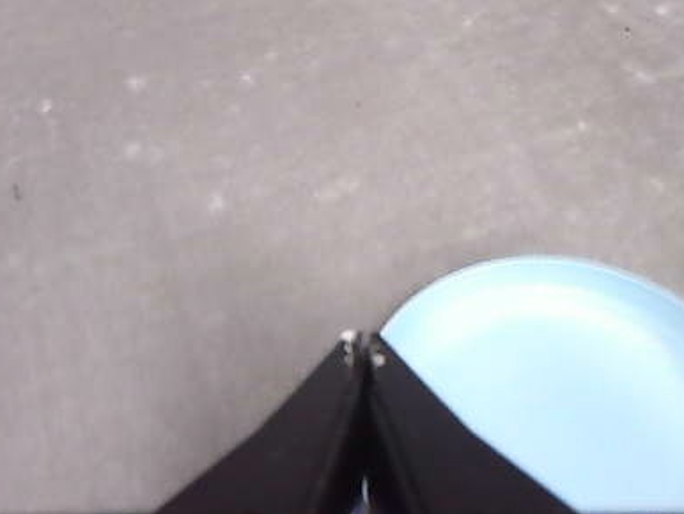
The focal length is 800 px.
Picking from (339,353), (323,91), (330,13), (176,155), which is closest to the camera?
(339,353)

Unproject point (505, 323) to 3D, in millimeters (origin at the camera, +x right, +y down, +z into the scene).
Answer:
(90, 36, 444)

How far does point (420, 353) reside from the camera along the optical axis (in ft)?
1.409

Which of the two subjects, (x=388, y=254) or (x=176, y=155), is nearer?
(x=388, y=254)

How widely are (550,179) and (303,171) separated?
16.4 centimetres

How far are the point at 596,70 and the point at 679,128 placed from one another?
8.1 centimetres

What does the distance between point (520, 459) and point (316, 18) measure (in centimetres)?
40.3

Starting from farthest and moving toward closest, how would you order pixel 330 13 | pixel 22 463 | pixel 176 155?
1. pixel 330 13
2. pixel 176 155
3. pixel 22 463

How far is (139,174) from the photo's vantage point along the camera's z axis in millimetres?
541

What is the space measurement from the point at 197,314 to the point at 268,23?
0.947 feet

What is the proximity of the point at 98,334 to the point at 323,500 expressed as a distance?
395mm

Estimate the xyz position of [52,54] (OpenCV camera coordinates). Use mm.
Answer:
(-227, -160, 631)

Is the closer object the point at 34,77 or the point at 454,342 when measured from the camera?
the point at 454,342

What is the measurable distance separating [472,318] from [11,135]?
351 mm

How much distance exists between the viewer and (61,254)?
0.498m

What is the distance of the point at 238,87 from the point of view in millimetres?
596

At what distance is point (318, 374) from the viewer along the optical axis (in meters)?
0.115

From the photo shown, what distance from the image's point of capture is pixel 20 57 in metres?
0.630

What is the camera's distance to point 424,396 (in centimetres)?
10.8

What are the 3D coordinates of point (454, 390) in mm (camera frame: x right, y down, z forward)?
(58, 69, 422)

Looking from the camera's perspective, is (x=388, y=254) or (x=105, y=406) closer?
(x=105, y=406)

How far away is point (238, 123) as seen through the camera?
1.873 feet

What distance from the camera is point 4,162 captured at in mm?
554
